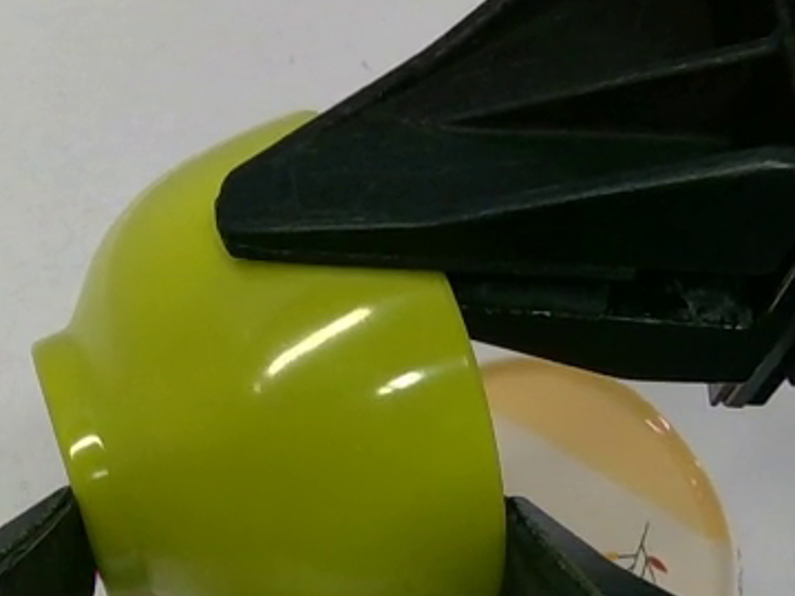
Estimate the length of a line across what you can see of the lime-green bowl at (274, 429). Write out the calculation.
True size: about 6.4 cm
Edges: (69, 477), (470, 355)
Apparent size = sqrt((470 - 69)^2 + (477 - 355)^2) = 419 px
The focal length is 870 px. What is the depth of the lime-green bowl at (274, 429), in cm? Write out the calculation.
Distance = focal length * true size / apparent size = 870 * 6.4 / 419 = 13.3 cm
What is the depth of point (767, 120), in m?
0.114
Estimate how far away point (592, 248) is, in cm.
11.6
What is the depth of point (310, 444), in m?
0.124
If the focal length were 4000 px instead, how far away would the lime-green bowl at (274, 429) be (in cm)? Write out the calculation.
Distance = focal length * true size / apparent size = 4000 * 6.4 / 419 = 61.1 cm
